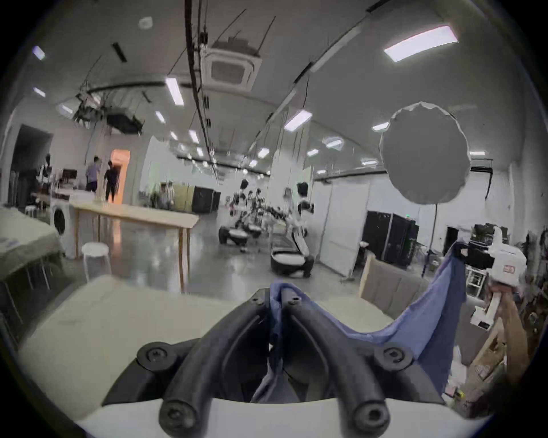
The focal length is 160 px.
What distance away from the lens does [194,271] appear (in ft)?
6.95

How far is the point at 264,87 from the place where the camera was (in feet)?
14.70

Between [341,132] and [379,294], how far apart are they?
7609 mm

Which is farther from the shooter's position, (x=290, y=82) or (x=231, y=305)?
(x=290, y=82)

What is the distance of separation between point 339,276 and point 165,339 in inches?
119.49

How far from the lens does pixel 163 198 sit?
5192 mm

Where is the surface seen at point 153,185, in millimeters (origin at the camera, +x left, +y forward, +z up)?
(5347, 5848, 1517)

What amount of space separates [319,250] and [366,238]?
1662 millimetres

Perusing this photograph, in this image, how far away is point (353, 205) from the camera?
9.182 feet

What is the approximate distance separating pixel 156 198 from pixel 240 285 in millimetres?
5353

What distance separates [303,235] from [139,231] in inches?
151.94

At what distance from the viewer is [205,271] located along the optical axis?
2.21 metres

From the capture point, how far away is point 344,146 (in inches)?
290.89

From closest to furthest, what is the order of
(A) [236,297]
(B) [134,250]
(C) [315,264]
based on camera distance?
(A) [236,297], (B) [134,250], (C) [315,264]

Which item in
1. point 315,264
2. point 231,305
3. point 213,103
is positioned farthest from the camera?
point 213,103

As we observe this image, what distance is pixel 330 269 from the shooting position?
3.22m

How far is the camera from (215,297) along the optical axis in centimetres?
163.3

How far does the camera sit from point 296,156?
5.98 meters

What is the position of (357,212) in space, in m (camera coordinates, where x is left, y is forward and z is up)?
(-1.516, 2.706, 0.131)

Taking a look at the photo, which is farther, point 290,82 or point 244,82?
point 290,82

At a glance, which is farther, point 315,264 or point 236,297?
point 315,264

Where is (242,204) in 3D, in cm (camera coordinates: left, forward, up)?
(71.4, 363.8, 34.6)

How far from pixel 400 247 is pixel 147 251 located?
6099mm
